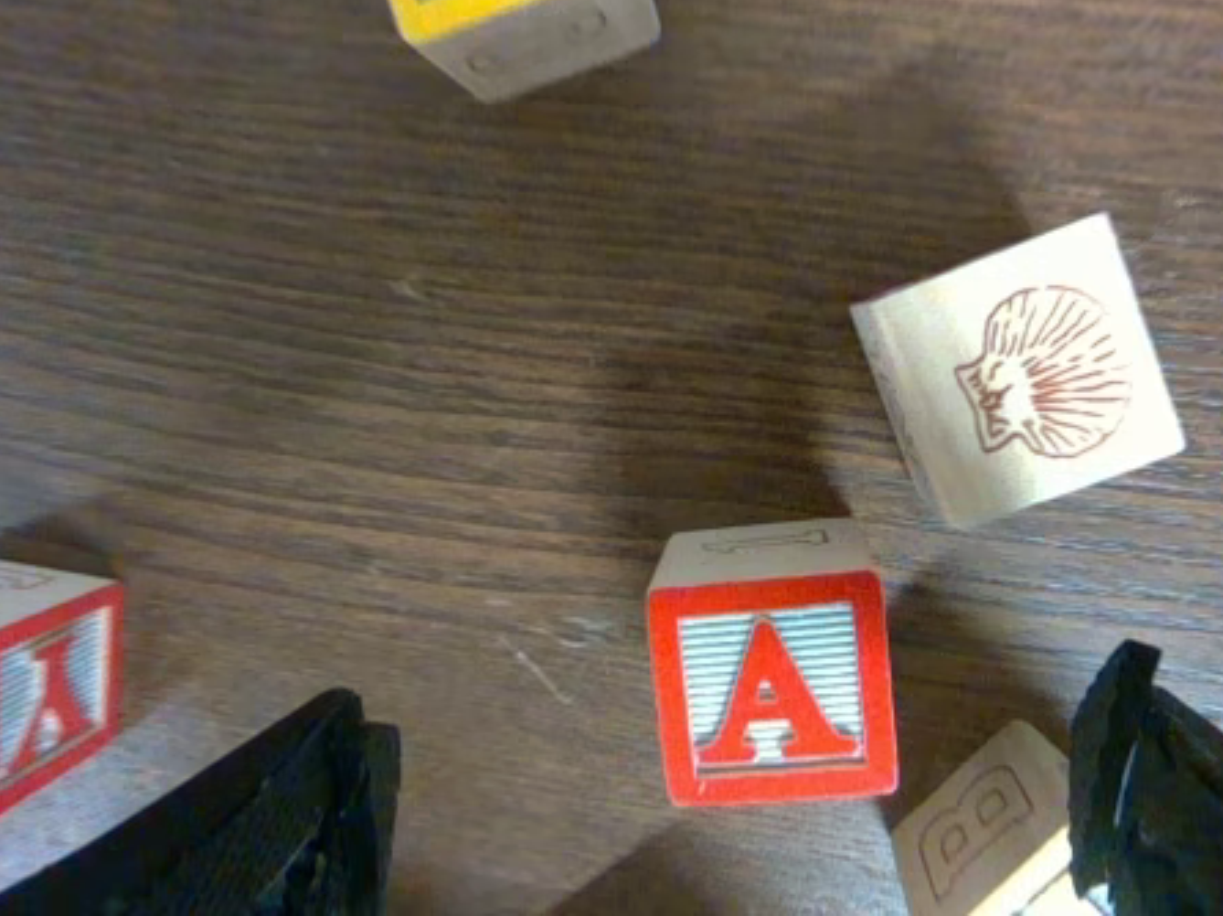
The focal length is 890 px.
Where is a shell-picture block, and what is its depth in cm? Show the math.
Position in the image: (1007, 344)
Endpoints: (978, 261), (1063, 493)
Apparent span = √((1063 − 978)² + (493 − 261)²) = 247 px
Actual span ≈ 3.0 cm
Depth = focal length × actual span ÷ apparent span = 890 × 3.0 ÷ 247 = 10.8 cm
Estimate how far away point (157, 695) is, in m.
0.16
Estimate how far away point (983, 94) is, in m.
0.14
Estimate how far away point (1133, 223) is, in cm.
13.6
